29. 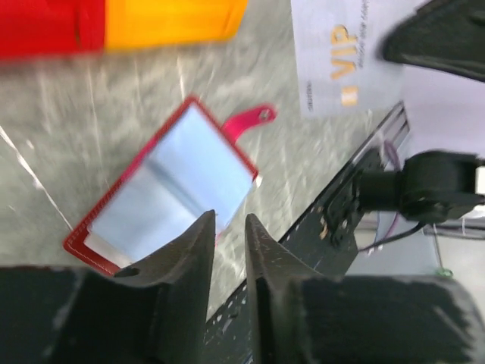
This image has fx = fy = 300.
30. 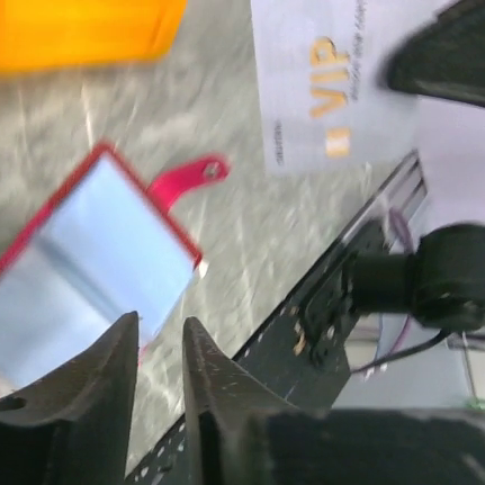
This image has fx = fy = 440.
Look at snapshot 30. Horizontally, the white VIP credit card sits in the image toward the right.
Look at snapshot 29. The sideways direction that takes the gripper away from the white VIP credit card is left.
